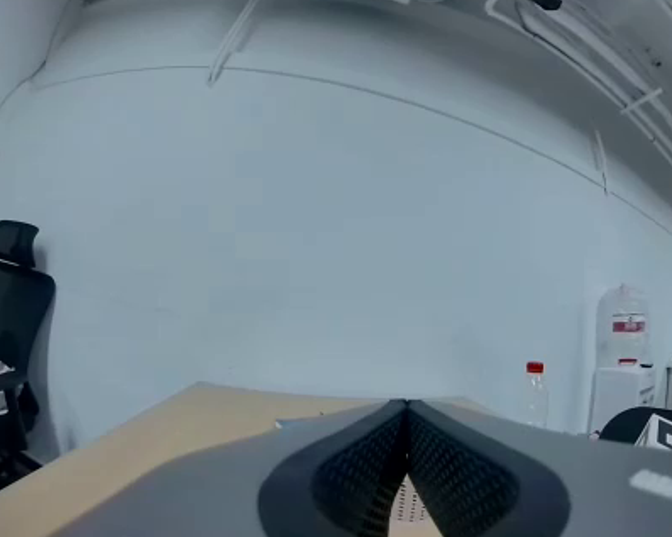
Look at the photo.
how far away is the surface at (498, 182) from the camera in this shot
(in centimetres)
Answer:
107.1
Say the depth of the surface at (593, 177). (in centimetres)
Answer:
117.5
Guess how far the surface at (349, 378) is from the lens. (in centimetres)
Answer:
86.7
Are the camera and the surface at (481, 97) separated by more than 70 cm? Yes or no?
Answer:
yes
